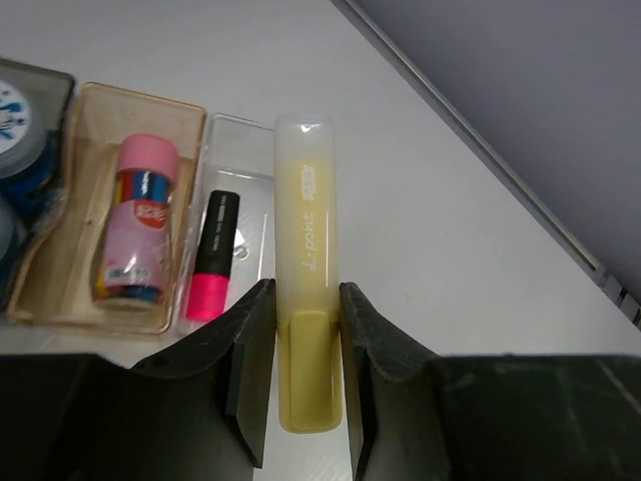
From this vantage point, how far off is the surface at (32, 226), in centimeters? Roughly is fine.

23 centimeters.

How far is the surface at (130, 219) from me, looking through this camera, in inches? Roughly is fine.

10 inches.

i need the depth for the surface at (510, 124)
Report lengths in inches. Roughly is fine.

18 inches.

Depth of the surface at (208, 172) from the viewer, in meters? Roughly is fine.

0.33 meters.

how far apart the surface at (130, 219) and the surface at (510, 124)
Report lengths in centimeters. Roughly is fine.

42 centimeters.

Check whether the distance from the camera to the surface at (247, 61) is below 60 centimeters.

Yes.

